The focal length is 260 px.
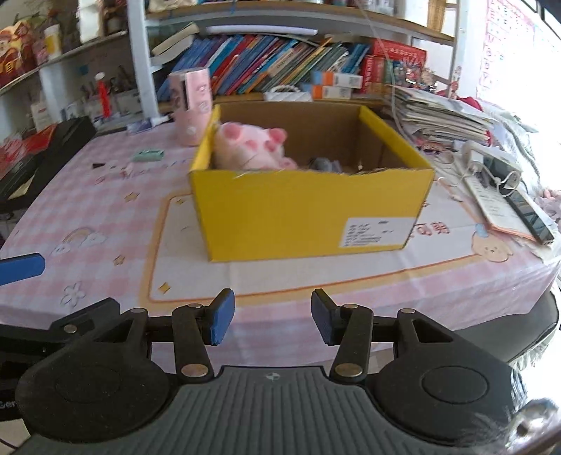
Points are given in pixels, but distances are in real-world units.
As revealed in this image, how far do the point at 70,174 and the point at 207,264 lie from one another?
1.561 feet

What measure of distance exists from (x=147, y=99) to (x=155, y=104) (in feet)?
0.098

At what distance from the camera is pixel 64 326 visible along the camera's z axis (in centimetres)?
9.6

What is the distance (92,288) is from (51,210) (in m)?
0.266

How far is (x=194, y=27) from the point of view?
1.785ft

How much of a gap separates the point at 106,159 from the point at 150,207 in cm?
28.1

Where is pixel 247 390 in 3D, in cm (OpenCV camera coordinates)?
(-0.5, 3.6, 5.1)

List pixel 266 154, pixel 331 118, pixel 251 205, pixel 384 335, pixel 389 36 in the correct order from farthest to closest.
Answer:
pixel 389 36
pixel 331 118
pixel 266 154
pixel 251 205
pixel 384 335

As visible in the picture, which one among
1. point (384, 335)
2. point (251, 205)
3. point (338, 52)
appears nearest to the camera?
point (384, 335)

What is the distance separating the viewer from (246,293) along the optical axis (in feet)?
0.871

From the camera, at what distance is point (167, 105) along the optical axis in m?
0.661

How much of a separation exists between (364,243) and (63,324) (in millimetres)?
291

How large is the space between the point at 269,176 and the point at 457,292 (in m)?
0.268

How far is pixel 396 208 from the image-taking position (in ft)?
0.841

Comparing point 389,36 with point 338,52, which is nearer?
point 338,52

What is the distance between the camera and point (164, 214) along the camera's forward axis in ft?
1.175

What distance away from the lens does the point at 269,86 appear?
70.7 centimetres

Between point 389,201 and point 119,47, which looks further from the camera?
point 119,47

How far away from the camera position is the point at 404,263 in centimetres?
29.0

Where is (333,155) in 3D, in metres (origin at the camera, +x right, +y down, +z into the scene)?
(0.112, -0.135, 0.441)

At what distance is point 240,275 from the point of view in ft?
0.922

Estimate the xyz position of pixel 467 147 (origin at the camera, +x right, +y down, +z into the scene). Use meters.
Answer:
(0.467, -0.201, 0.465)

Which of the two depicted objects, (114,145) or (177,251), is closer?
(177,251)
